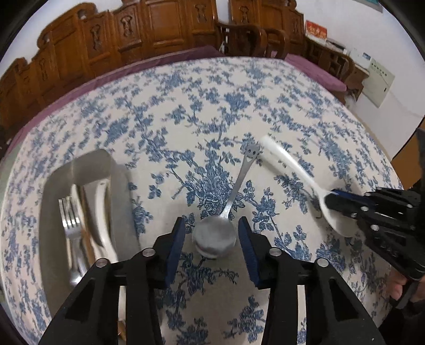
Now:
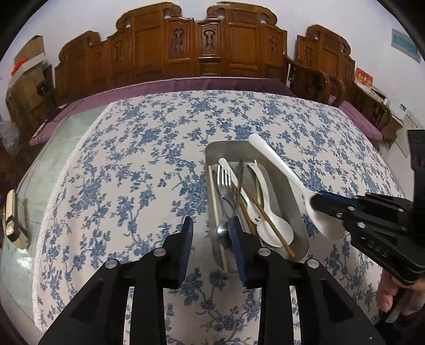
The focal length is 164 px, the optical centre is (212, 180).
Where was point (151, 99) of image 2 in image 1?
[53, 118]
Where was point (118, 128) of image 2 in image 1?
[25, 165]
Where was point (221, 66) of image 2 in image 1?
[143, 49]
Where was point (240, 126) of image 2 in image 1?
[117, 121]
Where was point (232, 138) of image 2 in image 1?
[102, 144]
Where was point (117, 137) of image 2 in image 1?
[23, 177]
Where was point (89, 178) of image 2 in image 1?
[11, 229]
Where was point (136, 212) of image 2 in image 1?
[32, 261]
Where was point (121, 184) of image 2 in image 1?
[23, 232]
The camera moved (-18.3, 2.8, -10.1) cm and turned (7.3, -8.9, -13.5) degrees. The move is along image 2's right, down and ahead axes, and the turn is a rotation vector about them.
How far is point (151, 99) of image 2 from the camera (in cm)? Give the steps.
Match in image 1: (53, 118)
Lens distortion: too large to triangulate
Estimated depth ≈ 51.0 cm
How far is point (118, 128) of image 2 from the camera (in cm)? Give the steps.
Match in image 1: (25, 165)
Lens distortion: too large to triangulate
Estimated depth ≈ 40.3 cm
